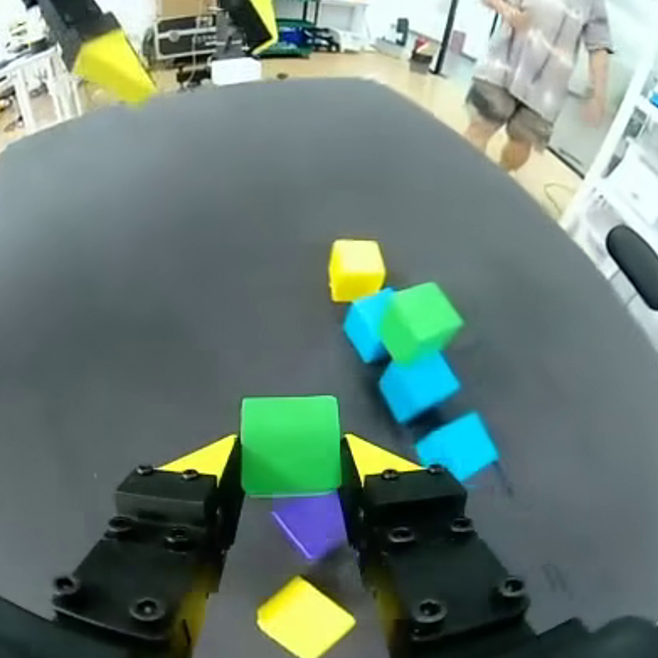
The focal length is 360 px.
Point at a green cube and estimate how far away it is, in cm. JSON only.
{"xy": [290, 445], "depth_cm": 9.8}
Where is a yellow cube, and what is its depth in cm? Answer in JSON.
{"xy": [305, 616], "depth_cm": 10.7}
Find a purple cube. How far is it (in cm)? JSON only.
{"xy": [310, 522], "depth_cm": 13.4}
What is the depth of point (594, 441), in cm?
19.2
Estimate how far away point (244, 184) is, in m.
0.313
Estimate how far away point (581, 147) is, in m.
2.318
